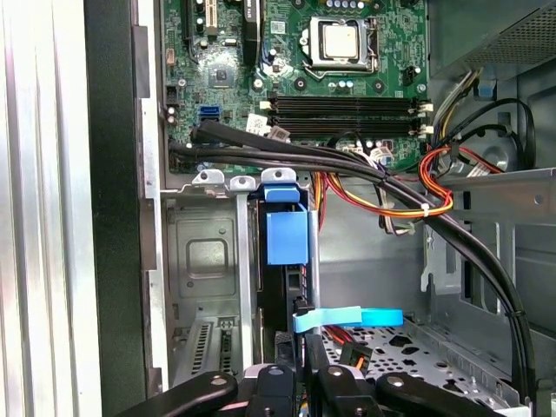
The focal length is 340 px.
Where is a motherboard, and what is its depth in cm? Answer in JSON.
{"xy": [296, 71], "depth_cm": 31.6}
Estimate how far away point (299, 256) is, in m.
0.173
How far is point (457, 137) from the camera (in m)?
0.335
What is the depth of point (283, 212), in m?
0.172
